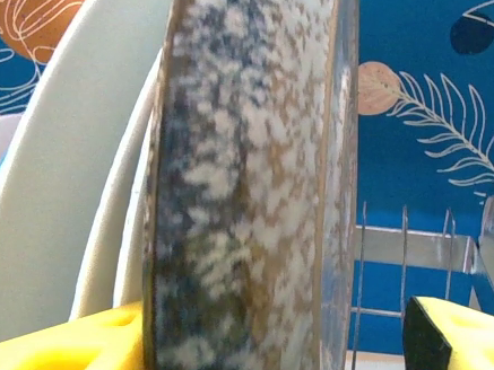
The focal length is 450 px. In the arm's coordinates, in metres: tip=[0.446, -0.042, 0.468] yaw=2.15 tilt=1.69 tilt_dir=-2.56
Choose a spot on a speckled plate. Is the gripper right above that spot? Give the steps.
Speckled plate: at (254, 150)
Spot straight below the gripper: (292, 319)
Gap right in the image ≈ -0.005 m
Gap up in the image ≈ -0.003 m
Image right, in the arm's axes = (cos(yaw), sin(yaw)) = (cos(2.15), sin(2.15)) = (-0.547, 0.837)
Image up, in the arm's axes = (-sin(yaw), cos(yaw)) = (-0.837, -0.547)
Move = gap right × image right + gap up × image up = -0.005 × (-0.547, 0.837) + (-0.003) × (-0.837, -0.547) = (0.005, -0.003) m
Target = tip + move = (0.446, -0.042) + (0.005, -0.003) = (0.451, -0.045) m
Length of the move = √(0.005² + (-0.003)²) = 0.006 m
Lined up (within 0.02 m)? 0.006 < 0.02, so yes
